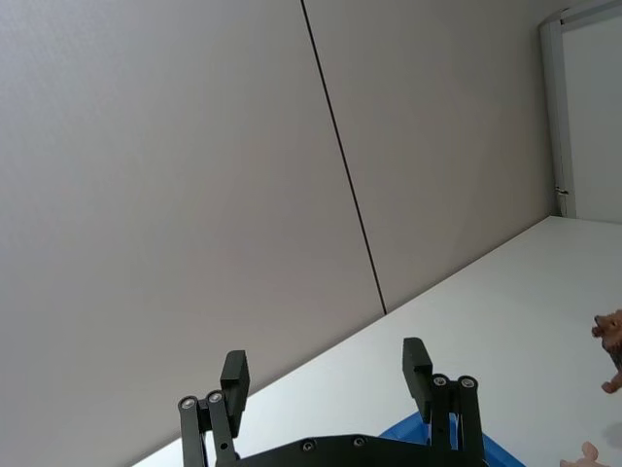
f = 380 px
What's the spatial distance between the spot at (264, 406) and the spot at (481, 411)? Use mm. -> 255
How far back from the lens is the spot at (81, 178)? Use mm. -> 395
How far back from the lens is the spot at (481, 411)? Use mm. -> 392
